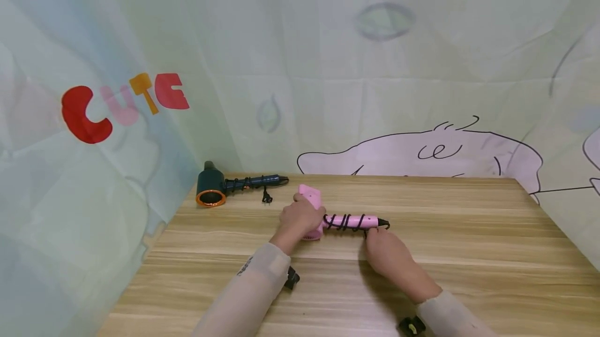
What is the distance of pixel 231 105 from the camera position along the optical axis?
58.2cm

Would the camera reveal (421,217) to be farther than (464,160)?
No

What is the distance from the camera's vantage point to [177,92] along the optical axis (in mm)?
561

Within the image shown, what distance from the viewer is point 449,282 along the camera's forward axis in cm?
47.9

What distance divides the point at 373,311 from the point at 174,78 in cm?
70.8

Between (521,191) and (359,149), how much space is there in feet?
1.60

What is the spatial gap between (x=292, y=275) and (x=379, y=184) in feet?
1.32

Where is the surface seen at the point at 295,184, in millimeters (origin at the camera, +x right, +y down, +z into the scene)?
(-42, 52, 704)

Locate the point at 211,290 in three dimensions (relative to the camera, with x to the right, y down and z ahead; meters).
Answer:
(-0.201, 0.279, 0.472)

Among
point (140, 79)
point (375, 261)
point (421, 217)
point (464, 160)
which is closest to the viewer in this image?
point (375, 261)

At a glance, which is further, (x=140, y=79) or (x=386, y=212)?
(x=386, y=212)

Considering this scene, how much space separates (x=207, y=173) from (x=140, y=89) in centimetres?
28.2

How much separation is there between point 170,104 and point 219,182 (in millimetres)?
250

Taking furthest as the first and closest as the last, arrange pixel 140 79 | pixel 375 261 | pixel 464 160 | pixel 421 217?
pixel 464 160 → pixel 421 217 → pixel 140 79 → pixel 375 261

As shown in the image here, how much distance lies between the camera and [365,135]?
622 mm

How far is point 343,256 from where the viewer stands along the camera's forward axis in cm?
52.6

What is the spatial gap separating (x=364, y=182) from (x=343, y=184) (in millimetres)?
68

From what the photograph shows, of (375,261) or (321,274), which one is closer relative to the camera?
(375,261)

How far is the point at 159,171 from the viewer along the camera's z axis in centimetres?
56.2

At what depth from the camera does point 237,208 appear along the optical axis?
25.13 inches

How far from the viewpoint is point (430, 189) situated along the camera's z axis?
26.61 inches

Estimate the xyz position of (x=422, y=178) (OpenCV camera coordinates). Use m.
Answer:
(0.355, 0.036, 0.718)

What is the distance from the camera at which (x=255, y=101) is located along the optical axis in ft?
1.88
